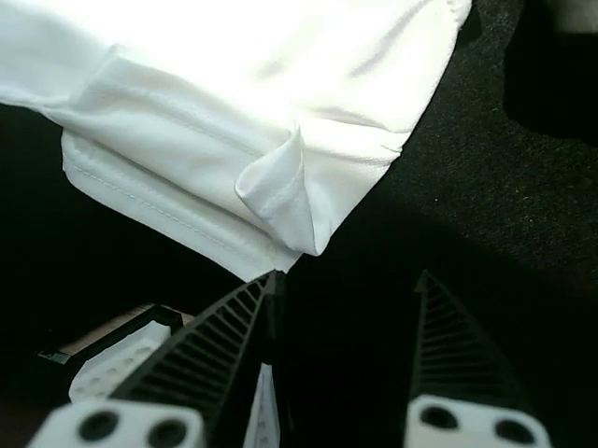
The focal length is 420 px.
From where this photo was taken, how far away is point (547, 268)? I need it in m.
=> 0.20
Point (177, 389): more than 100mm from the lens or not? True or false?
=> False.
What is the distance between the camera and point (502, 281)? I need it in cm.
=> 21
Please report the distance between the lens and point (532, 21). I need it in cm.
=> 17
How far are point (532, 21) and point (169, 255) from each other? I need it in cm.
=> 18
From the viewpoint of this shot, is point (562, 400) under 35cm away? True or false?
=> True.
